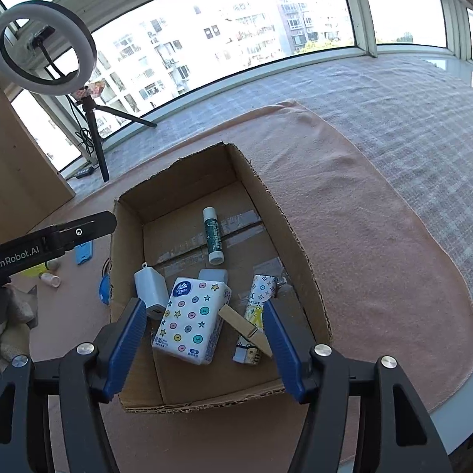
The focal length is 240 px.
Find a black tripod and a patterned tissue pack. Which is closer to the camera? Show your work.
Black tripod: pixel (94, 135), depth ≈ 44.3 cm
Patterned tissue pack: pixel (191, 320), depth ≈ 19.7 cm
Depths: 19.7 < 44.3
Closer: patterned tissue pack
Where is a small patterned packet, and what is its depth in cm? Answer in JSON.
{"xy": [260, 293], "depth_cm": 20.5}
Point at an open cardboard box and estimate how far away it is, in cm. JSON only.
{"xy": [283, 220], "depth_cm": 18.6}
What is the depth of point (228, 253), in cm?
26.1
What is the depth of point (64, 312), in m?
0.322
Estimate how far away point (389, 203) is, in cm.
21.0
